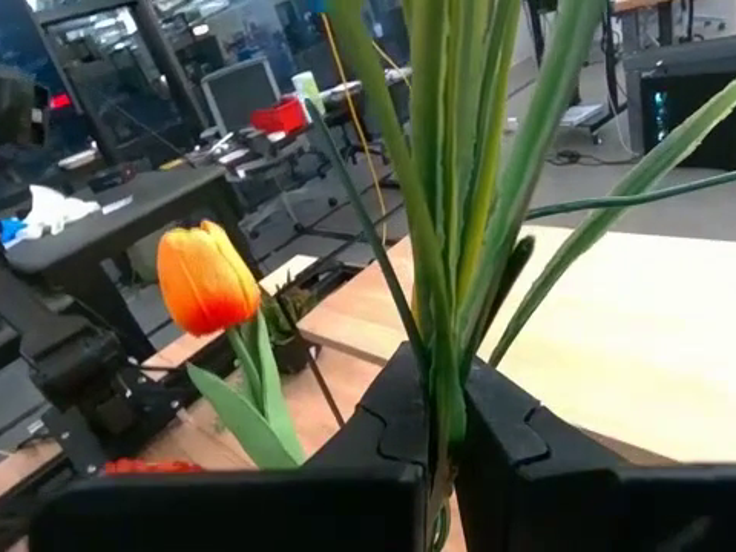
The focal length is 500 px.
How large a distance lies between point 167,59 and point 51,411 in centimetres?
323.1

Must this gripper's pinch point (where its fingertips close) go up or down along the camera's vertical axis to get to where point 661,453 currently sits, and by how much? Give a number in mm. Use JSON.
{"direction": "down", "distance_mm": 65}

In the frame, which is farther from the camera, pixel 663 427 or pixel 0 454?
pixel 0 454

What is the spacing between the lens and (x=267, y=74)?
321.7 cm

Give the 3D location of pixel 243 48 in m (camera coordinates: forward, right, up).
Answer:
(3.567, -0.883, 1.618)

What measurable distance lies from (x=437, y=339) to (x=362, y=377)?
0.512 m

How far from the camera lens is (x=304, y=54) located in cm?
363.4

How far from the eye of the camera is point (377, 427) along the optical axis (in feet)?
0.223

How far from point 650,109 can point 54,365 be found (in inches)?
113.48

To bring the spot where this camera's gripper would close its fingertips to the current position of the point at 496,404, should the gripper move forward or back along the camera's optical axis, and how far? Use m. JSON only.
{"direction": "back", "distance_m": 0.034}

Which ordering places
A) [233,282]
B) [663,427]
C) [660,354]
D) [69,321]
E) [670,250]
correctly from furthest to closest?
[69,321] > [670,250] > [660,354] > [663,427] > [233,282]

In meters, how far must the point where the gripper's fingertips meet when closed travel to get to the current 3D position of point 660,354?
0.225

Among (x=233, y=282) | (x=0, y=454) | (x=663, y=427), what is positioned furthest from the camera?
(x=0, y=454)

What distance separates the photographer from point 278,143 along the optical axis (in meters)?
2.392

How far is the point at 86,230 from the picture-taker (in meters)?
1.051

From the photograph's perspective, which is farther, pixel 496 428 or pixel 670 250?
pixel 670 250

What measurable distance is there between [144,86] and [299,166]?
1.192 metres

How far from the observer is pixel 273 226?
12.249 ft

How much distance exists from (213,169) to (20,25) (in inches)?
16.99

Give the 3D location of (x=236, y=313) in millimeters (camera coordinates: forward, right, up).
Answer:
(197, -51, -15)

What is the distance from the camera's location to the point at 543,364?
29.9cm

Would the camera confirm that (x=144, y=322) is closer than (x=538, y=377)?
No

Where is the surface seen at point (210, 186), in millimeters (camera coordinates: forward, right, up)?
(1168, -361, 207)

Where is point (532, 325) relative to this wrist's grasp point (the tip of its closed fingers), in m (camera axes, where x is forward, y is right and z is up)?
(0.224, 0.095, -0.016)

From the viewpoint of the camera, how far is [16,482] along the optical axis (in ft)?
2.067

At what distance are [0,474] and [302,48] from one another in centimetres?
365.9

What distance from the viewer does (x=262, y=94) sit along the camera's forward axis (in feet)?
10.560
